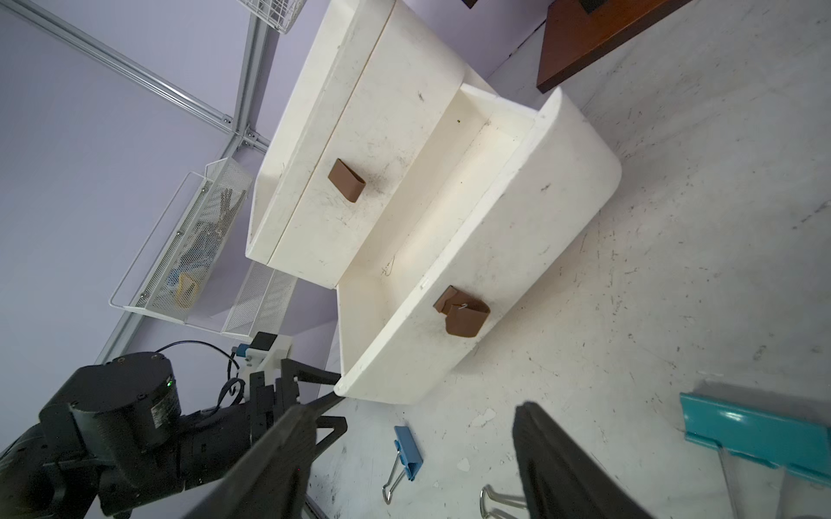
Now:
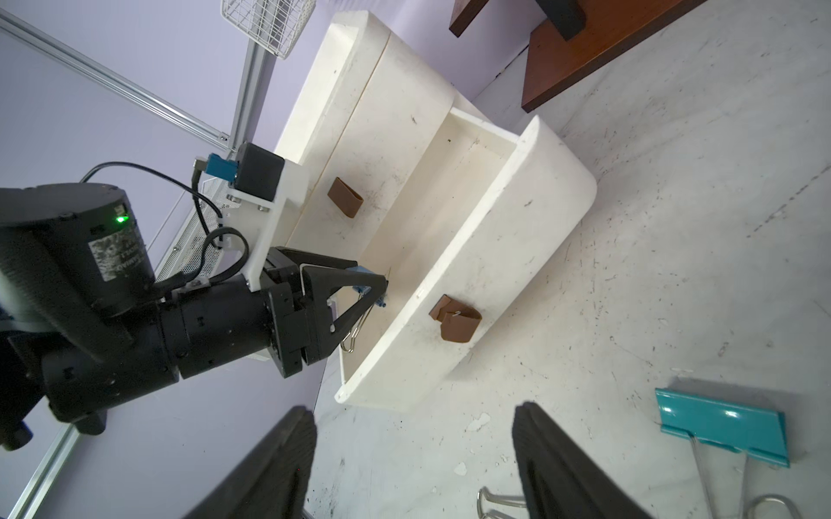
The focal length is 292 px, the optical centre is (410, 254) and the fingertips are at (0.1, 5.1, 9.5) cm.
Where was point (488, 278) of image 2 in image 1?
[498, 269]
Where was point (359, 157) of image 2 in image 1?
[361, 137]
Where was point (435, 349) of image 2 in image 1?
[439, 342]
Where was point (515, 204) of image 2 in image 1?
[531, 188]
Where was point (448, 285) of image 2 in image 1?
[454, 276]
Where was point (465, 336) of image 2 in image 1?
[471, 330]
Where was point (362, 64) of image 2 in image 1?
[365, 33]
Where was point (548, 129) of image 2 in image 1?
[570, 104]
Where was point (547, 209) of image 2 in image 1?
[565, 194]
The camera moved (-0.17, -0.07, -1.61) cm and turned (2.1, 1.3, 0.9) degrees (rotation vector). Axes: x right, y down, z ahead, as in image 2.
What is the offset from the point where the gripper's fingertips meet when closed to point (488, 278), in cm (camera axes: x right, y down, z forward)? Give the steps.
In image 1: (498, 269)
Lens distortion: small
Corrected for the turn = (498, 269) rotated by (-2.1, -1.3, -0.9) degrees = (491, 278)
Parallax in x = 491 - 488 = 3 px, too small to triangulate
Estimated depth ≈ 22.1 cm
Right of the camera = (x - centre x) * depth / focal length = (488 - 410) * 22.1 / 292 = 5.9 cm
Down from the camera = (y - centre y) * depth / focal length = (278 - 254) * 22.1 / 292 = 1.8 cm
From the fingertips = (right, down, depth) - fingertips = (5.9, 1.8, 22.1) - (0.1, 5.1, 9.5) = (5.8, -3.3, 12.6) cm
Between the fingers? no
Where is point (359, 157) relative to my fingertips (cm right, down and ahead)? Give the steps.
In image 1: (361, 137)
Lens distortion: small
Corrected for the turn = (361, 137) rotated by (-2.1, -1.3, -0.9) degrees = (353, 150)
Parallax in y = 150 - 157 = -7 px, too small to triangulate
Estimated depth ≈ 28.0 cm
Right of the camera ≈ -4.9 cm
Down from the camera ≈ -8.7 cm
From the fingertips = (right, down, depth) - fingertips = (-4.9, -8.7, 28.0) - (0.1, 5.1, 9.5) = (-5.0, -13.8, 18.5) cm
Between the fingers? no
